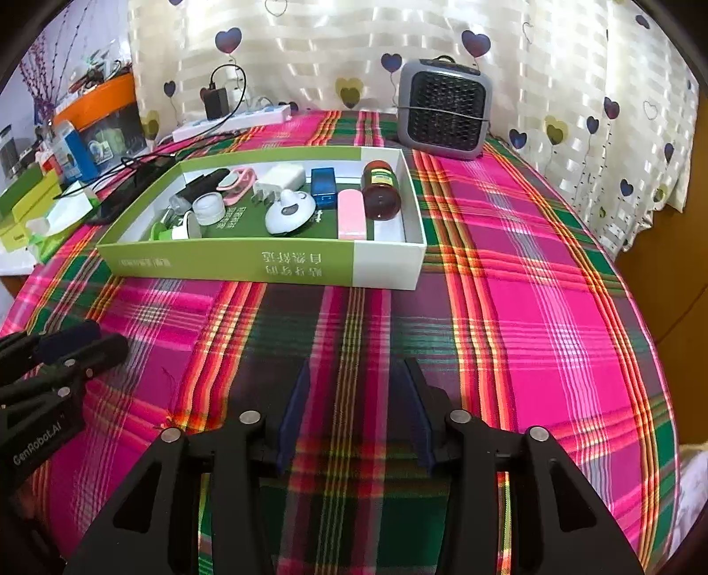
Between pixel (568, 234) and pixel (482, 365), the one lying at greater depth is pixel (568, 234).
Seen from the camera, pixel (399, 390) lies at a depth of 12 cm.
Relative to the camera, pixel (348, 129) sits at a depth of 38 cm.
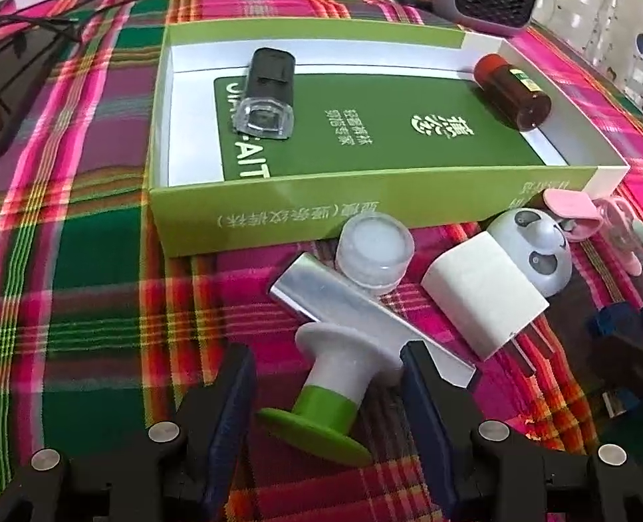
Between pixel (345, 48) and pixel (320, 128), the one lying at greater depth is pixel (345, 48).
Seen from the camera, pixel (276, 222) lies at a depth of 14 cm.
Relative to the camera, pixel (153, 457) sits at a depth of 7 cm.
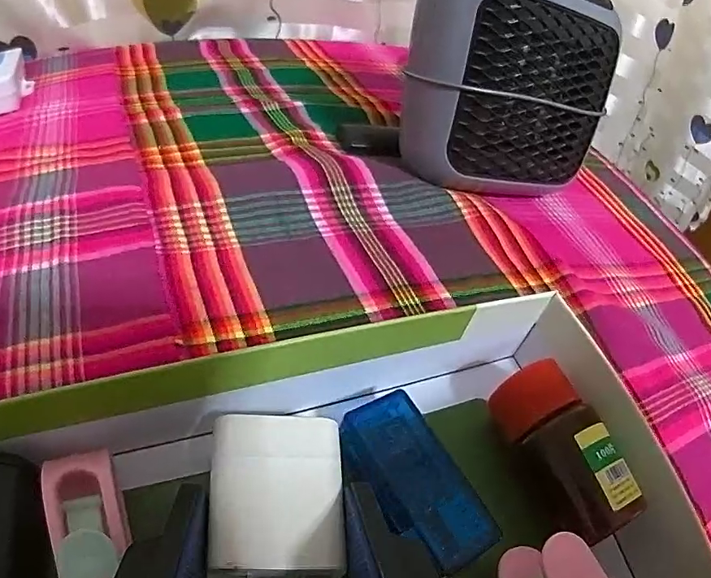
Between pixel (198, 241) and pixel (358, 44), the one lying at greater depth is pixel (358, 44).
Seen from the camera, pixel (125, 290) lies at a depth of 17 cm.
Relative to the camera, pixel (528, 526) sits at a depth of 13 cm.
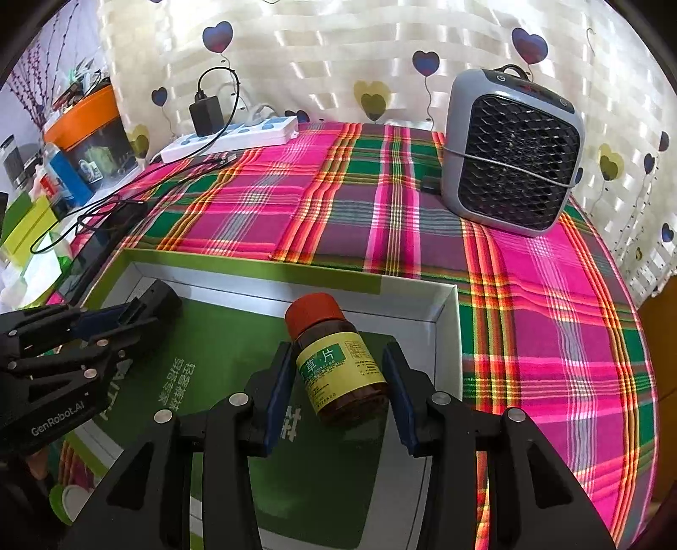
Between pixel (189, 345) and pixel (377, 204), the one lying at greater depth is pixel (377, 204).
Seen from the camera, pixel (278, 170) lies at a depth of 27 cm.
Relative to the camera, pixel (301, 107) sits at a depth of 37 cm.
